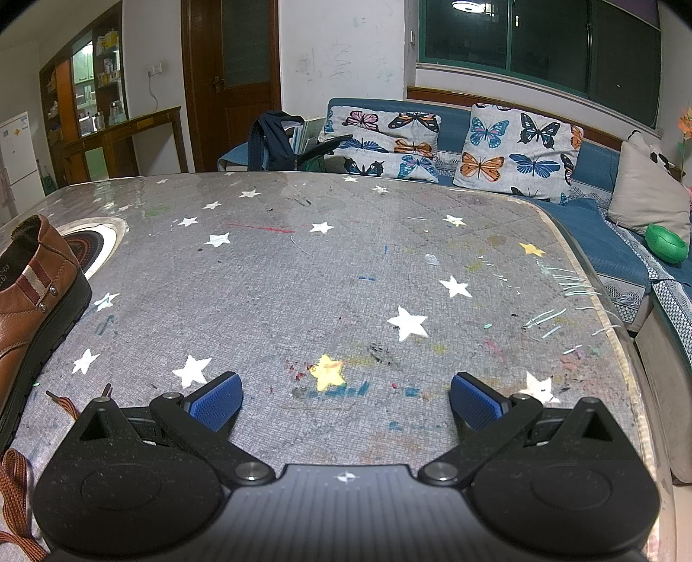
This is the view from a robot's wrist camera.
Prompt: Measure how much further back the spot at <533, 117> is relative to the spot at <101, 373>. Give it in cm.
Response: 101.0 cm

